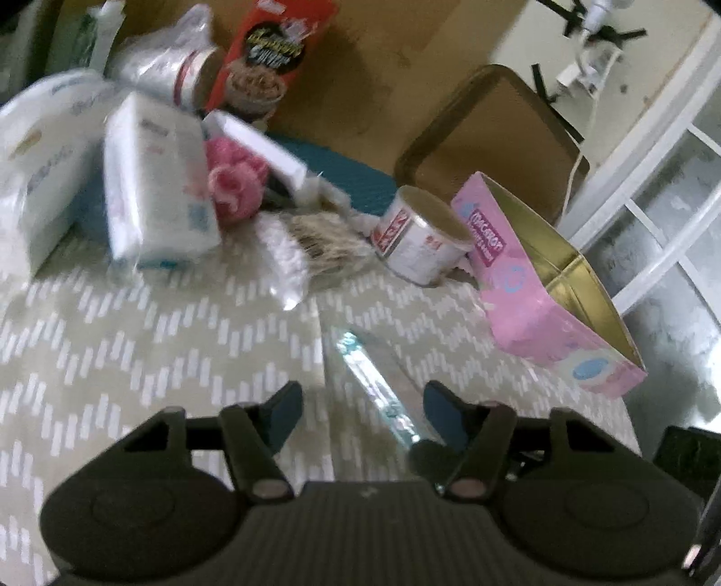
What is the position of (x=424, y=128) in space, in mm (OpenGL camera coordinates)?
(88, 281, -466)

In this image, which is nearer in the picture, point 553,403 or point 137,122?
point 137,122

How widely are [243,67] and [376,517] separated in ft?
1.251

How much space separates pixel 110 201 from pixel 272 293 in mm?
110

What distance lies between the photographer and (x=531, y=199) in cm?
56.8

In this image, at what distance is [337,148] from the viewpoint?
0.464m

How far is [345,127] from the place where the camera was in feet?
1.453

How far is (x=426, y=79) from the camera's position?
402 millimetres

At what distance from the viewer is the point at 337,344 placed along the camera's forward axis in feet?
0.648

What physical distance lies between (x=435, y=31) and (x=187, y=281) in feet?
1.477

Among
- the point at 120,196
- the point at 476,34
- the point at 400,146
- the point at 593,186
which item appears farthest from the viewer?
the point at 593,186

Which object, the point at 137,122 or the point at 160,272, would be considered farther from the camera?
the point at 160,272

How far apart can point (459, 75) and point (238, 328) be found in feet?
1.556

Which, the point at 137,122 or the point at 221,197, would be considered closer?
the point at 137,122

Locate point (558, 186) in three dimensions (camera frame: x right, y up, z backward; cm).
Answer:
(37.4, 23.9, -55.1)

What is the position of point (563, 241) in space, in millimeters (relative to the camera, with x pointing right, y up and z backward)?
(361, 123, -538)

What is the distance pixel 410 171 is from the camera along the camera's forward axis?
19.92 inches

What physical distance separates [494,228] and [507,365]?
0.540 ft

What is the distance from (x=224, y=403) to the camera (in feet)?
0.459

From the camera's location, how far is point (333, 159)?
405 mm

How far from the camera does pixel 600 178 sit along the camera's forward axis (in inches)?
22.49

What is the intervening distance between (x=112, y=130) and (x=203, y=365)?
133mm

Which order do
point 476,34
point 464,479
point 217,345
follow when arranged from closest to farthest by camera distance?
1. point 464,479
2. point 217,345
3. point 476,34
